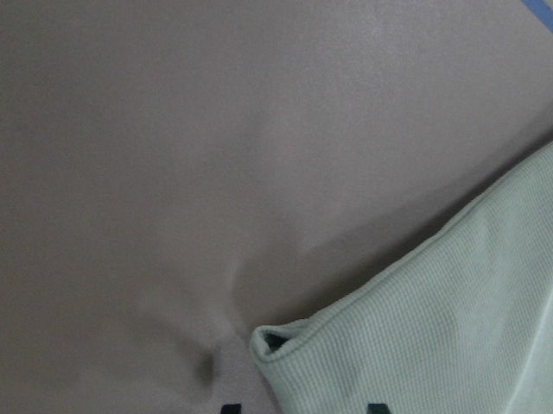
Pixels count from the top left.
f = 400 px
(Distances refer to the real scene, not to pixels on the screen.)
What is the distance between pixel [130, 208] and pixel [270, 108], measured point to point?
About 2.6 inches.
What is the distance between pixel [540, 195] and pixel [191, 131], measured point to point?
About 7.5 inches.
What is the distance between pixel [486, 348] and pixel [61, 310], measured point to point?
About 8.0 inches.
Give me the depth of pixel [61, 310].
The depth is 5.4 inches.
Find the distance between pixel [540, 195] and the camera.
8.6 inches from the camera.
